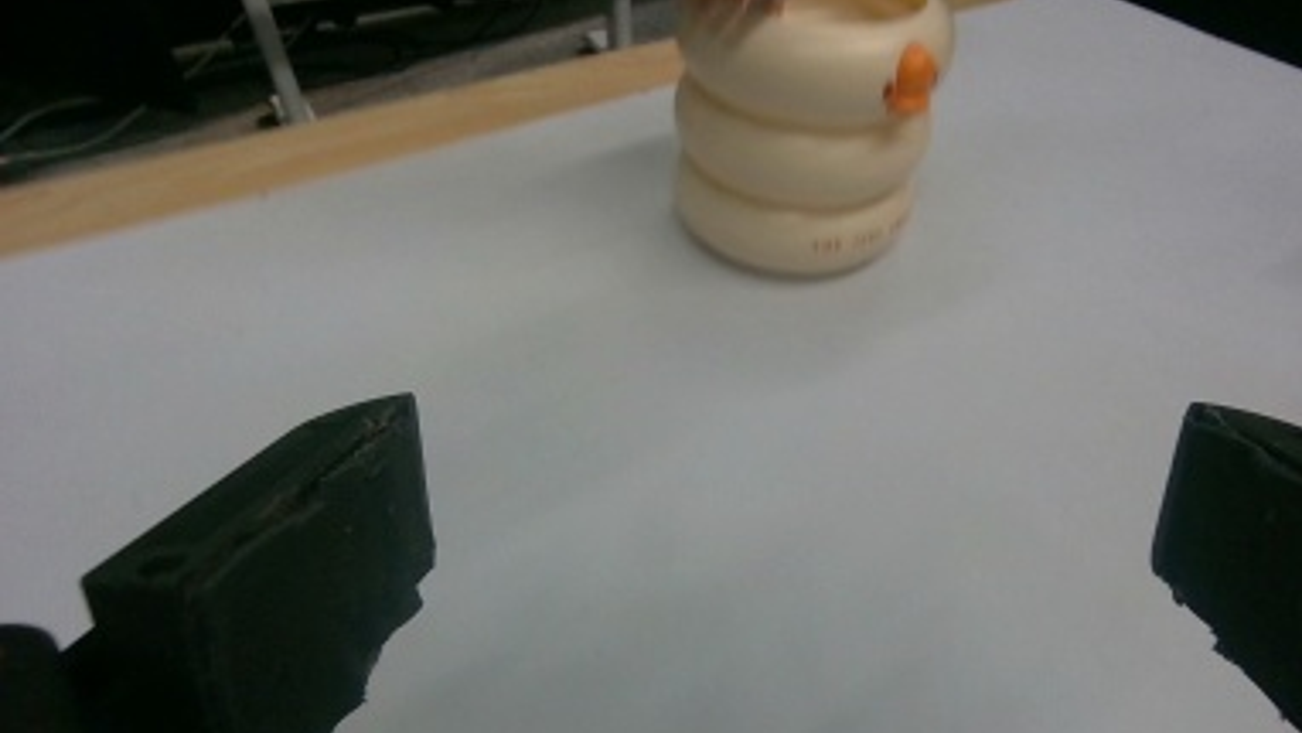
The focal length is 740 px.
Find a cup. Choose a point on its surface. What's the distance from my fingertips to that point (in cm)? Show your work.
Where the fingertips would meet: at (785, 448), depth ≈ 11.4 cm
Cup: at (806, 134), depth ≈ 25.9 cm
Forward = object depth - fingertip depth = 25.9 - 11.4 = 14.5 cm
Right of the fingertips ≈ 2.0 cm
Down from the fingertips ≈ -10.0 cm
Total distance = √(forward² + right² + down²) = √(14.5² + 2.0² + (-10.0)²) = 17.7 cm
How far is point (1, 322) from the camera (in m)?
0.263
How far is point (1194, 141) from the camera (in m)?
0.414
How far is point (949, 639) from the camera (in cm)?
20.3
